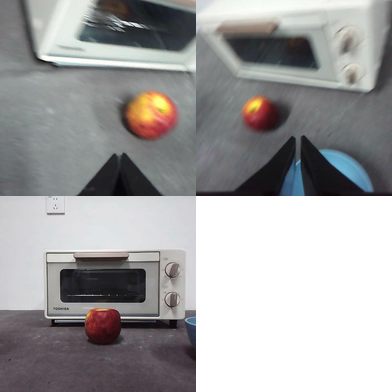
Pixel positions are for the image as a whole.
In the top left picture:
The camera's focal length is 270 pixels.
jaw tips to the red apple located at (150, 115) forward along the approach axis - 25.1 centimeters.
